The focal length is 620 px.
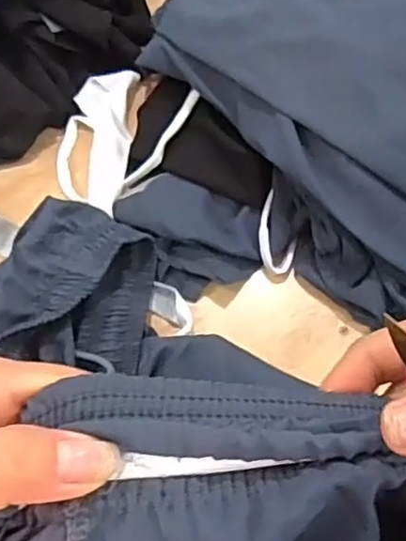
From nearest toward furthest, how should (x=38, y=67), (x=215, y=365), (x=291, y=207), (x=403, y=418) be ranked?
1. (x=403, y=418)
2. (x=215, y=365)
3. (x=291, y=207)
4. (x=38, y=67)

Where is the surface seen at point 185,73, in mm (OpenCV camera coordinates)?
(-14, -166, 525)

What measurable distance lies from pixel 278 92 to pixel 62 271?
0.706ft

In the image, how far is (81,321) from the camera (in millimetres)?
475

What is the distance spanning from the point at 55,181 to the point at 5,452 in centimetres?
43.9

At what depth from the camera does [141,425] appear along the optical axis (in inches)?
6.88

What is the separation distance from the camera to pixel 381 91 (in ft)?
1.525

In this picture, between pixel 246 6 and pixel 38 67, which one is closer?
pixel 246 6

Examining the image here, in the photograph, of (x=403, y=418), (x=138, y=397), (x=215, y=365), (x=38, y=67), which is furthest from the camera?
(x=38, y=67)

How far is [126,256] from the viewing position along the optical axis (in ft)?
1.725

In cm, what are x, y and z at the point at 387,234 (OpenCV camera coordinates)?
(14.3, -2.8, 46.9)

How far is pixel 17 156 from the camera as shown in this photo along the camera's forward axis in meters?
0.581

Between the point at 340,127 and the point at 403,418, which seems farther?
the point at 340,127

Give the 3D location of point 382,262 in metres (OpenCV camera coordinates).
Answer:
(0.141, -0.006, 0.476)

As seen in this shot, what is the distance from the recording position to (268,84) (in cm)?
48.1

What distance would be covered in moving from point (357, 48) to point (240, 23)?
9.8 centimetres

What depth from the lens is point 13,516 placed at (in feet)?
0.574

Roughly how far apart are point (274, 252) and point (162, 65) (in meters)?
0.188

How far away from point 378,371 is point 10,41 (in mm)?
496

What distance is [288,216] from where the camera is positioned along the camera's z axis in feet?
1.674

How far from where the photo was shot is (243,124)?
497 millimetres

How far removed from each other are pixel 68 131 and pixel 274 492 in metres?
0.481

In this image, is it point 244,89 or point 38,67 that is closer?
point 244,89
